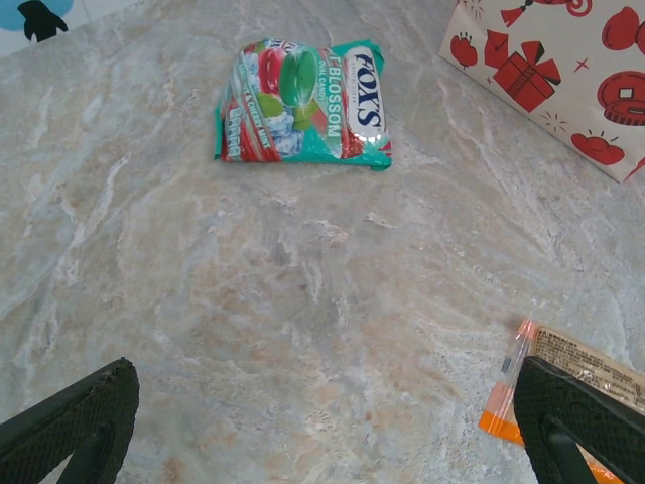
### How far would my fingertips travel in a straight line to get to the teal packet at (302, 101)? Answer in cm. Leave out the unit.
27.0

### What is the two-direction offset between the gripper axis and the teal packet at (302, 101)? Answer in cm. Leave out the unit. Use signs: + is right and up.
(-1.8, 2.8)

